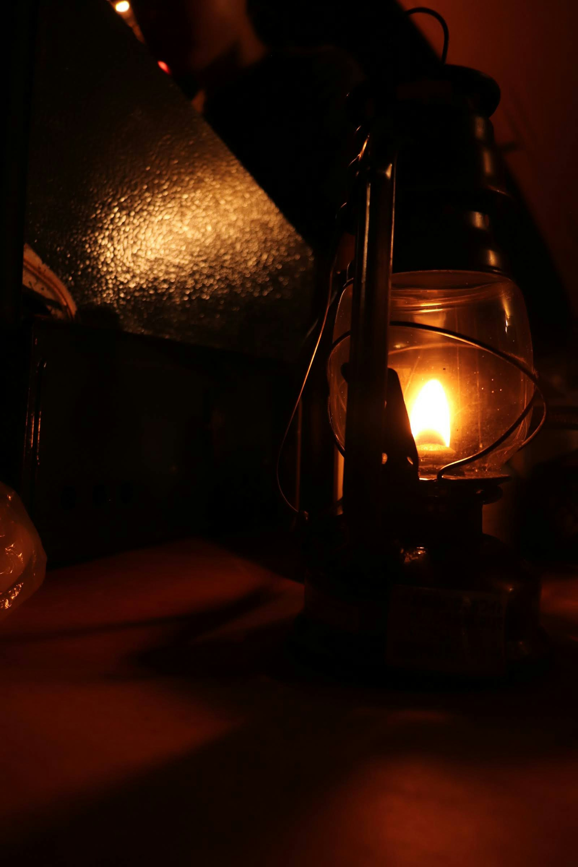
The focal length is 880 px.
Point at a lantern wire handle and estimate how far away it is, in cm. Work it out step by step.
Pixel: (303, 386)
Opposite edges: (285, 503), (334, 256)
Apparent size = sqrt((334 - 285)^2 + (503 - 256)^2) = 252 px
Real size ≈ 11.1 cm
Depth = focal length * real size / apparent size = 880 * 11.1 / 252 = 38.8 cm
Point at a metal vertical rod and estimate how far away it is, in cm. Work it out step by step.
Pixel: (371, 347)
Opposite edges: (360, 541), (378, 132)
Apparent size = sqrt((378 - 360)^2 + (541 - 132)^2) = 409 px
Real size ≈ 15.4 cm
Depth = focal length * real size / apparent size = 880 * 15.4 / 409 = 33.1 cm
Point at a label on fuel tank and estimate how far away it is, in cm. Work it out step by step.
Pixel: (446, 630)
Opposite edges: (387, 624), (504, 636)
Apparent size = sqrt((504 - 387)^2 + (636 - 624)^2) = 118 px
Real size ≈ 4.4 cm
Depth = focal length * real size / apparent size = 880 * 4.4 / 118 = 32.8 cm
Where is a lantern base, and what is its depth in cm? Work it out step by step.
Pixel: (424, 610)
Opposite edges: (304, 609), (538, 610)
Apparent size = sqrt((538 - 304)^2 + (610 - 609)^2) = 234 px
Real size ≈ 8.9 cm
Depth = focal length * real size / apparent size = 880 * 8.9 / 234 = 33.5 cm
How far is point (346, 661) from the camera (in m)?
0.334
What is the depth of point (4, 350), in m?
0.473
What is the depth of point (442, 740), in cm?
28.9
